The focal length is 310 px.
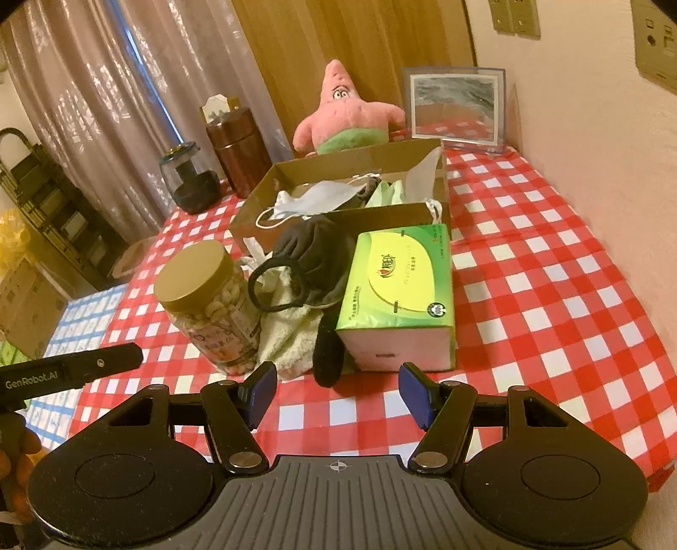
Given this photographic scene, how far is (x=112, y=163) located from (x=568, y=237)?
2245 mm

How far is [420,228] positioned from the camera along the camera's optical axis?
12.39 inches

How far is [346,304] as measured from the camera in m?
0.275

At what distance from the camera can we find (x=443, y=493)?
46mm

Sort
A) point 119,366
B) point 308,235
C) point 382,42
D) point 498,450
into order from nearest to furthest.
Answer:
point 498,450 → point 119,366 → point 308,235 → point 382,42

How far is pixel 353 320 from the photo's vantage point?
0.261 metres

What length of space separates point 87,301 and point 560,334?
1.775 m

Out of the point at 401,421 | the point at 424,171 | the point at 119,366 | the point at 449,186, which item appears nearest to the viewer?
the point at 119,366

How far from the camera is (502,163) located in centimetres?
50.1

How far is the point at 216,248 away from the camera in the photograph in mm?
315

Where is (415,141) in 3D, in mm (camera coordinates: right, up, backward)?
(138, 271, -507)

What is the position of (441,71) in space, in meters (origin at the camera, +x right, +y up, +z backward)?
(0.206, 0.440, -0.489)

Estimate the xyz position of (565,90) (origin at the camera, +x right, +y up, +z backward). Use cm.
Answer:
(32.4, 28.9, -29.1)

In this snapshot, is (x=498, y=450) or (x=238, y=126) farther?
(x=238, y=126)

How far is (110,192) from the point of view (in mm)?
1701

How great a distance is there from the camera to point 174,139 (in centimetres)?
147.0

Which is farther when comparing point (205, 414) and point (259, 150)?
point (259, 150)

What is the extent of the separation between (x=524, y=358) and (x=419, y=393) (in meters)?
0.233

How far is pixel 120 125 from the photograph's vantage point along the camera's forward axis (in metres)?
1.349

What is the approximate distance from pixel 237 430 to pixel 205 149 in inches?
72.97

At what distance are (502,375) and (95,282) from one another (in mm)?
2414

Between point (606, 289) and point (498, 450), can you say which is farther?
point (606, 289)
